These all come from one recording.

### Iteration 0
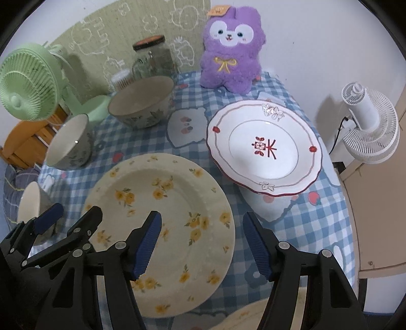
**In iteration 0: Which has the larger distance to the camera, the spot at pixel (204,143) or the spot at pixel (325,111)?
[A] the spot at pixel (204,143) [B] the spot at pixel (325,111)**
[B]


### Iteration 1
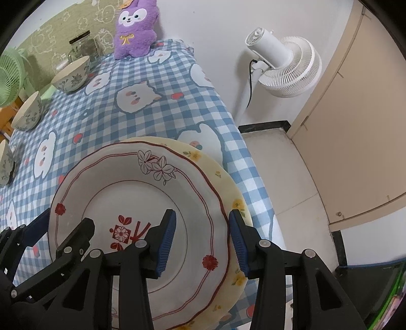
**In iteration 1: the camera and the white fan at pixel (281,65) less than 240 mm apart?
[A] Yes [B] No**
[B]

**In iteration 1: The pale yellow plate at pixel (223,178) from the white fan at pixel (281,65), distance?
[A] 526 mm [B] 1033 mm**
[A]


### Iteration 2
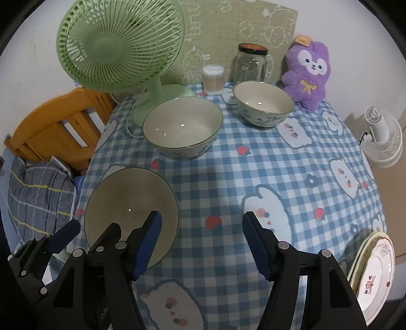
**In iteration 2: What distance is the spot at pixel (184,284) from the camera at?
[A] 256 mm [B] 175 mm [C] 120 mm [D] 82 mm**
[B]


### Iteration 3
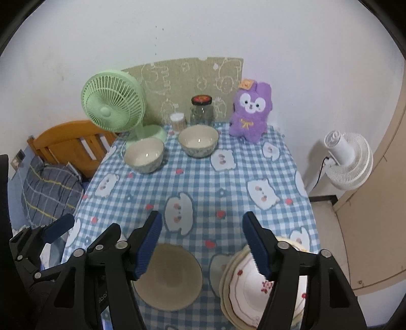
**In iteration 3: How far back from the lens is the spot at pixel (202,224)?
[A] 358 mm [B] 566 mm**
[A]

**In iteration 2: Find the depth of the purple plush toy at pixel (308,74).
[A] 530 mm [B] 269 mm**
[B]

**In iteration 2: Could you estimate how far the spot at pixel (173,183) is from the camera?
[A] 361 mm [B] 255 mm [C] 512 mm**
[B]

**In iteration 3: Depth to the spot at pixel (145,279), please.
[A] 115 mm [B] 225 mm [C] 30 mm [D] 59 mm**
[B]

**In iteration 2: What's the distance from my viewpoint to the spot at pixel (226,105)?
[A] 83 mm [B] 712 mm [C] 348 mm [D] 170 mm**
[C]

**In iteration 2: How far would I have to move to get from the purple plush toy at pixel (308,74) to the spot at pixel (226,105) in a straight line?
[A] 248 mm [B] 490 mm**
[A]

